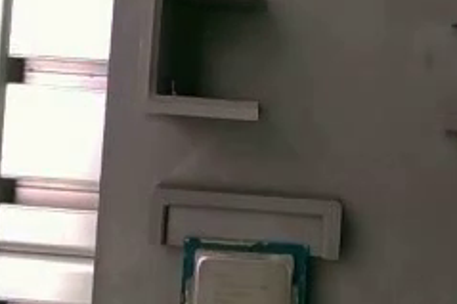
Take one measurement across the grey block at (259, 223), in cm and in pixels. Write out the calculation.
Real size ≈ 5.6 cm
Edges: (154, 215), (339, 230)
Size in the image = sqrt((339 - 154)^2 + (230 - 215)^2) = 186 px
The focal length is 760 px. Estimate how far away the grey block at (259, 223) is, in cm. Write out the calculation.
Distance from the camera = focal length * real size / size in the image = 760 * 5.6 / 186 = 22.9 cm
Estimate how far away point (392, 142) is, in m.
0.240
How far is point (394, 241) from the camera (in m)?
0.239
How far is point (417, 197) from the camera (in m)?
0.239
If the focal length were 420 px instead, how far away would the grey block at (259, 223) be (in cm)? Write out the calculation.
Distance from the camera = focal length * real size / size in the image = 420 * 5.6 / 186 = 12.6 cm
